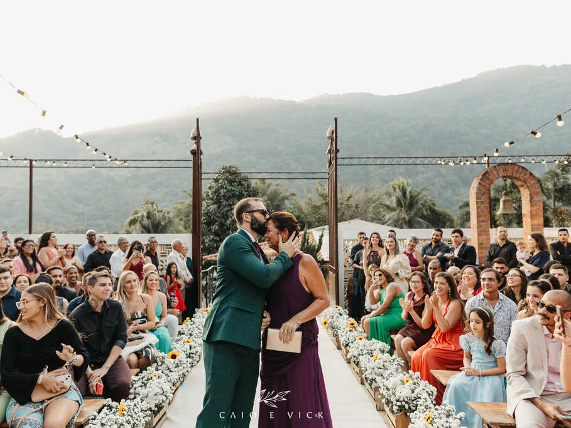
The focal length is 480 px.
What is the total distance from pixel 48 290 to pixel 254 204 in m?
1.64

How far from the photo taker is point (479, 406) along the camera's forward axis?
3.37 m

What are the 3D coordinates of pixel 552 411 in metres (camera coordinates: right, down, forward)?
(1.57, 1.16, 2.89)

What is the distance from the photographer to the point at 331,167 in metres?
9.55

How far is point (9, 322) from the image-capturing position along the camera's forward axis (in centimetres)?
375

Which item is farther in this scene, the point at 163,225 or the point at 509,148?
the point at 509,148

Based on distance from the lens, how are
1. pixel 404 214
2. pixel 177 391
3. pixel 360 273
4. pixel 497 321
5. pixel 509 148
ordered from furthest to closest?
1. pixel 509 148
2. pixel 404 214
3. pixel 360 273
4. pixel 177 391
5. pixel 497 321

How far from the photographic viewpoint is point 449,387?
389 cm

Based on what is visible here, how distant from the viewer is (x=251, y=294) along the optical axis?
3003 millimetres

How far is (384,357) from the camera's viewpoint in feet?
15.9

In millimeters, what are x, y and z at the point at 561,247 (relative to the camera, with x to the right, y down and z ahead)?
(3920, 479, 6971)

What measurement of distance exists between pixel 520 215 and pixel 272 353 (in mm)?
40769

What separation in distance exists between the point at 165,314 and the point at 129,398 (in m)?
2.26

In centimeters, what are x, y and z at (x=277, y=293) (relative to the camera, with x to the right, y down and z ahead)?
(-5, 51, 309)

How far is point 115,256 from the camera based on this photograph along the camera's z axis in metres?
8.28

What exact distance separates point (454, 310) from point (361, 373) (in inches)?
58.6

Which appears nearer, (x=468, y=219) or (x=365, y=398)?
(x=365, y=398)

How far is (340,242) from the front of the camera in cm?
1120

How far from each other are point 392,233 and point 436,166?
65448 mm

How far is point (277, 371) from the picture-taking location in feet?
10.0

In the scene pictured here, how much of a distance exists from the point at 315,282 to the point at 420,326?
287cm

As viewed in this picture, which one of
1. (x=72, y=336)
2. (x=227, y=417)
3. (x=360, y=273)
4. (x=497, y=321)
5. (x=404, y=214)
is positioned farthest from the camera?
(x=404, y=214)

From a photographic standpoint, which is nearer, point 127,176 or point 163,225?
point 163,225
